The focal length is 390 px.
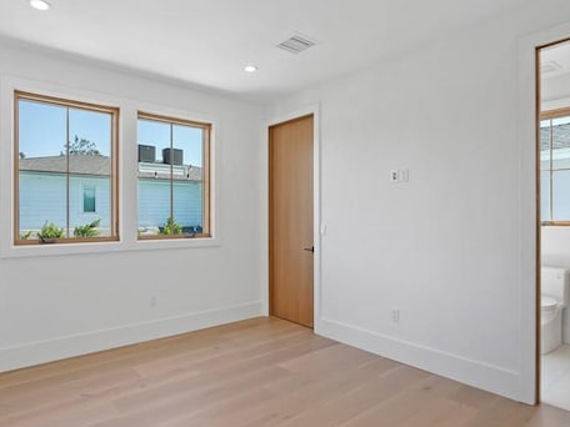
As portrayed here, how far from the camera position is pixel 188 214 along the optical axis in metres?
4.30

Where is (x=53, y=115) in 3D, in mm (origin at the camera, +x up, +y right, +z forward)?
(881, -2086, 3323)

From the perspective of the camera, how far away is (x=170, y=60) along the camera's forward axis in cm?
334

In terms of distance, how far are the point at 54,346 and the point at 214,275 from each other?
170 centimetres

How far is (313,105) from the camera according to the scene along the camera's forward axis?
13.6 feet

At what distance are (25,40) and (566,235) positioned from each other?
16.6 feet

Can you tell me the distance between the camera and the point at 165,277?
3.96 meters

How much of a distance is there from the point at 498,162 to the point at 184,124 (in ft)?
9.97

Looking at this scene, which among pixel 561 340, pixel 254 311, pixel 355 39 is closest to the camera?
pixel 355 39

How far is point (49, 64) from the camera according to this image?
3.17 m

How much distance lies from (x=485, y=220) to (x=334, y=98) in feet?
6.12

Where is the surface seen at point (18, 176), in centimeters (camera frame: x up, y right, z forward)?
(31, -226, 312)

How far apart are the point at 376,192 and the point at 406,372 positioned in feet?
4.96

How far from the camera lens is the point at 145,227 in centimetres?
392

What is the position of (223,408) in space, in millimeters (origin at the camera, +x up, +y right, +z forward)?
(-1273, -409, 2521)

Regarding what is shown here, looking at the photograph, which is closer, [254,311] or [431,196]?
[431,196]

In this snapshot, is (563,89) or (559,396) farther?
(563,89)

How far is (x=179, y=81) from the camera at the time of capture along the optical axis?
3.89 meters

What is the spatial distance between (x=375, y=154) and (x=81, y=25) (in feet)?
8.49

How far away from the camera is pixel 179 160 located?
4.20 meters

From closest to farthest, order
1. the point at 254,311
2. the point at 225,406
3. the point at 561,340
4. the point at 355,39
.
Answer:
the point at 225,406, the point at 355,39, the point at 561,340, the point at 254,311

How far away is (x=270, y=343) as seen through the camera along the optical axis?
3.77m

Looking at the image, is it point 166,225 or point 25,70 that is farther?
point 166,225
